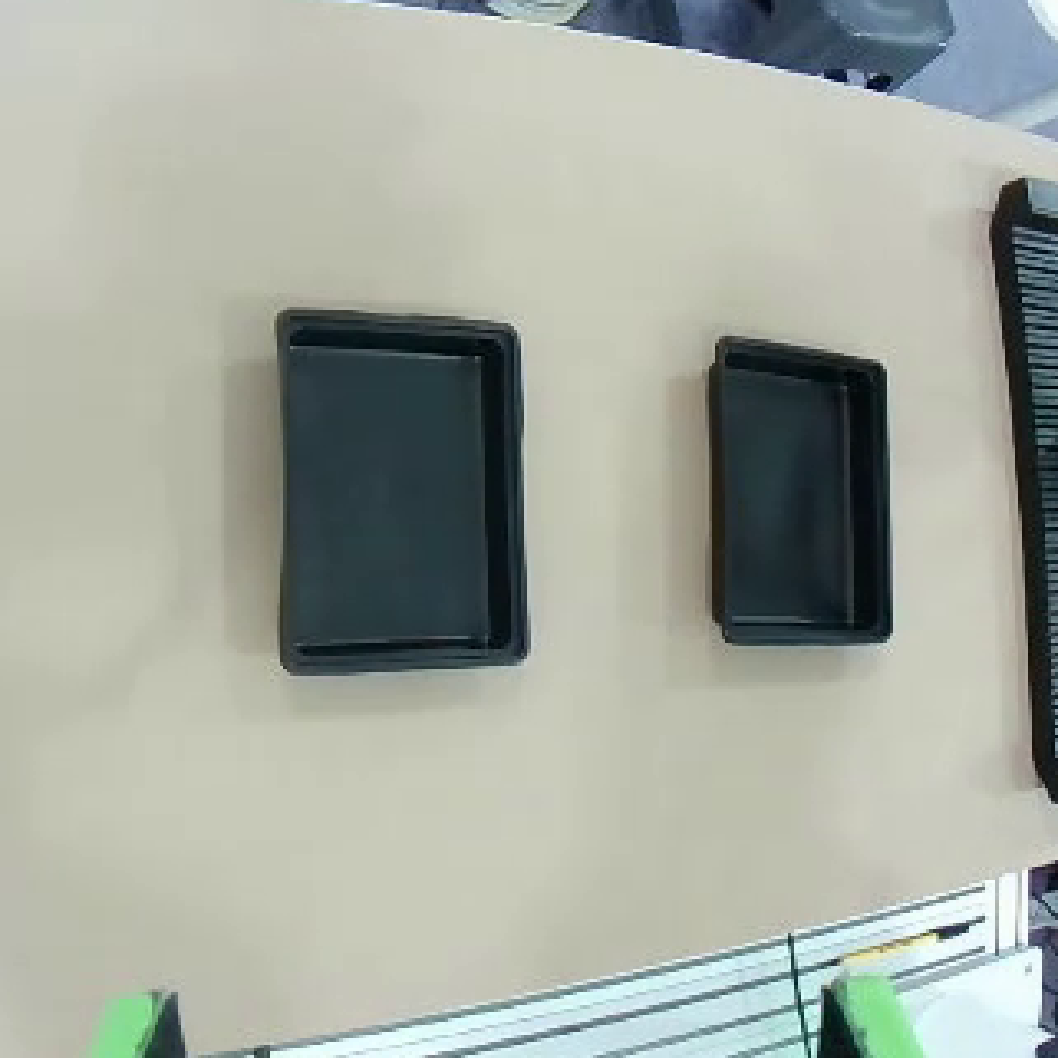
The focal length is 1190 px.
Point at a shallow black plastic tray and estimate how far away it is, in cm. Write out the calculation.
Location: (403, 407)
Endpoints: (286, 492), (520, 490)
Apparent size = √((520 − 286)² + (492 − 490)²) = 234 px
Real size ≈ 12.9 cm
Distance from the camera = focal length × real size ÷ apparent size = 1190 × 12.9 ÷ 234 = 65.6 cm
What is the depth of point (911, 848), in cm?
81.0
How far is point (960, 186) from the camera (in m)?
0.83
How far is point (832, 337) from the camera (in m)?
0.78
